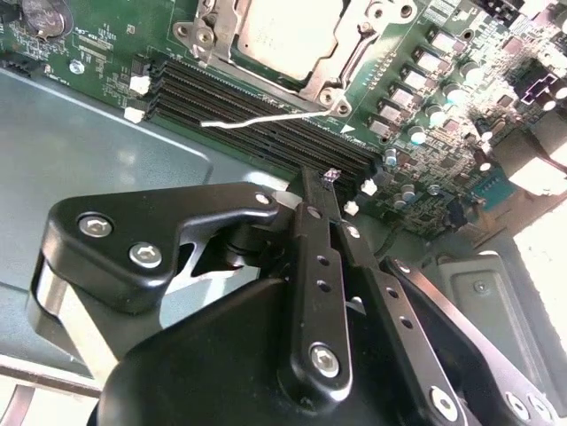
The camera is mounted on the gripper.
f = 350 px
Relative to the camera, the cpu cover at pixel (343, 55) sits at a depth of 171 millimeters.
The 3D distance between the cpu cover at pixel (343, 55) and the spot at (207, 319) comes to 148 millimeters.
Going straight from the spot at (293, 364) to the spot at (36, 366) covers 106 millimeters.
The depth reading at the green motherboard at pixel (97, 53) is 192 millimeters.
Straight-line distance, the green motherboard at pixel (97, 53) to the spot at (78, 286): 170 millimeters.
